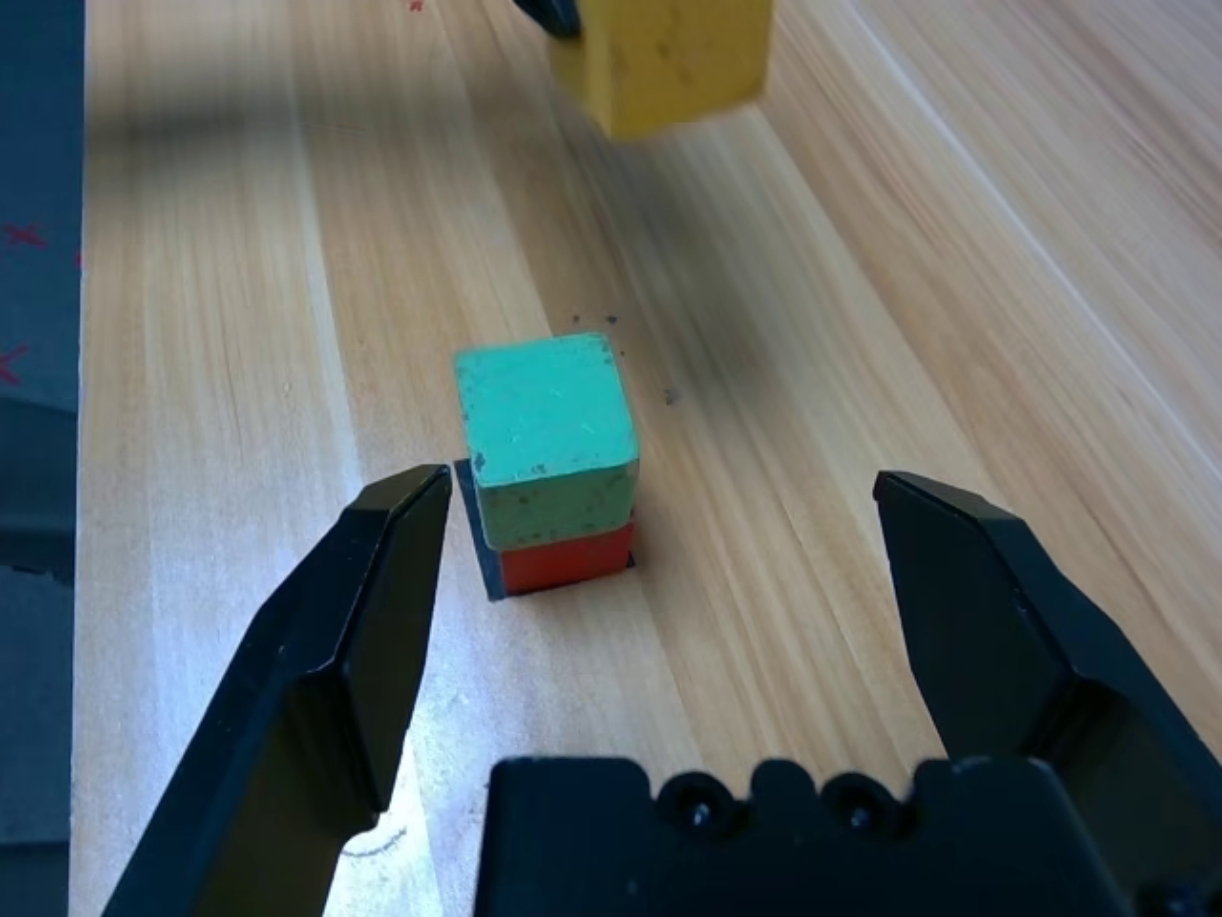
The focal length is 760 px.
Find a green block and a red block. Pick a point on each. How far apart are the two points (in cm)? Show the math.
Green block: at (554, 447), depth ≈ 18.9 cm
Red block: at (600, 554), depth ≈ 22.6 cm
Gap in the image plane ≈ 3.3 cm
Depth gap = 22.6 - 18.9 = 3.7 cm
Distance = √(gap in the image plane² + depth gap²) = √(3.3² + 3.7²) = 5.0 cm
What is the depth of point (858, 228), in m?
0.326
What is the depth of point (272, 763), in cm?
7.3
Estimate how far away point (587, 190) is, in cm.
33.0
